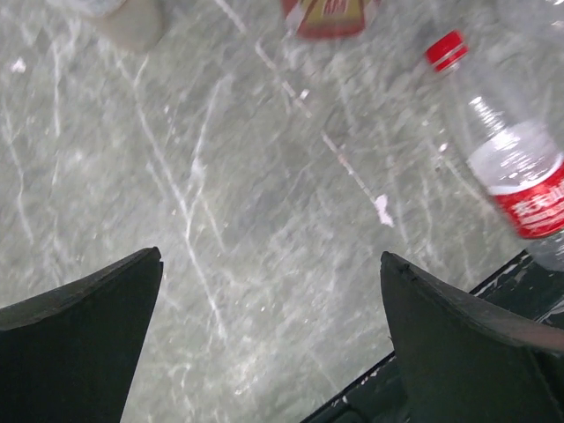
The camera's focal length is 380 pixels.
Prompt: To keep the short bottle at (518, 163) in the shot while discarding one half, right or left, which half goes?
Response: Left.

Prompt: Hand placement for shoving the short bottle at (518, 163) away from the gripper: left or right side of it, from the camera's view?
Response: Left.

